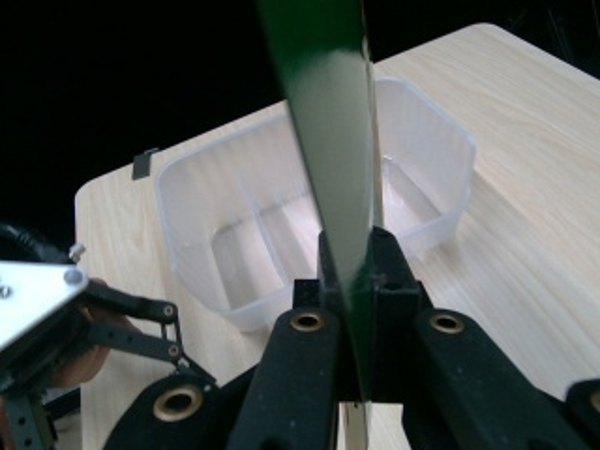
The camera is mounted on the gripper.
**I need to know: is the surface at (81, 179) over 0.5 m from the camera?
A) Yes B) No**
A

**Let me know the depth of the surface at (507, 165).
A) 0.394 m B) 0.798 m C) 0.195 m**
A

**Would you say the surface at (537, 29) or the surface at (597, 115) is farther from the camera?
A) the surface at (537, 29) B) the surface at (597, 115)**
A

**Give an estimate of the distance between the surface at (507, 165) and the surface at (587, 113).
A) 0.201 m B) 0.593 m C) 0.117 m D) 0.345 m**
C

